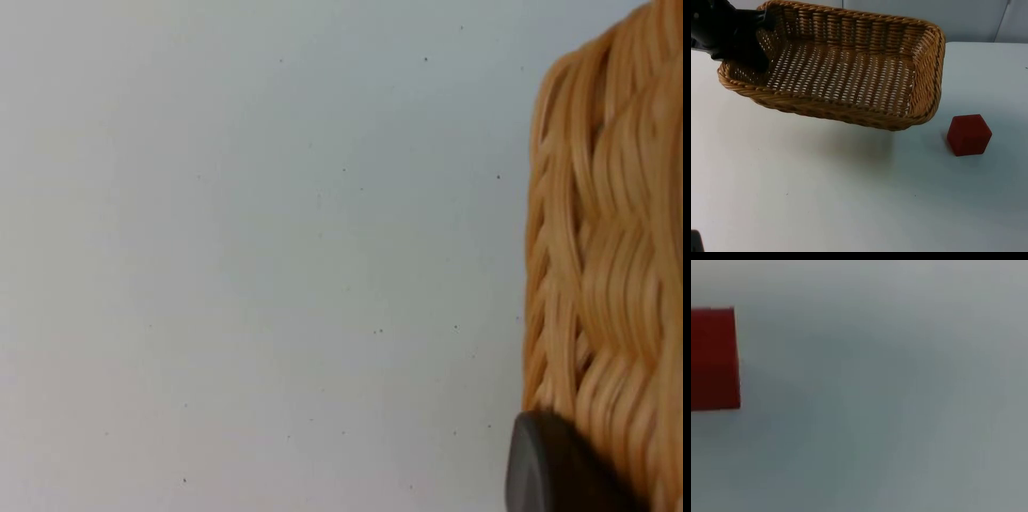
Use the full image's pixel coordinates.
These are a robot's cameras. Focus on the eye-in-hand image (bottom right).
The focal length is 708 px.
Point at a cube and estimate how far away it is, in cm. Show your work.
Pixel: (698, 358)
Opposite edges: (694, 307), (699, 410)
Apparent size = sqrt((699 - 694)^2 + (410 - 307)^2) = 103 px
Actual size: about 6.6 cm
Distance = focal length * actual size / apparent size = 708 * 6.6 / 103 = 45.4 cm
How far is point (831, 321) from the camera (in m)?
0.530
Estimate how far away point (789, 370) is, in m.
0.500
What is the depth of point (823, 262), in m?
0.568
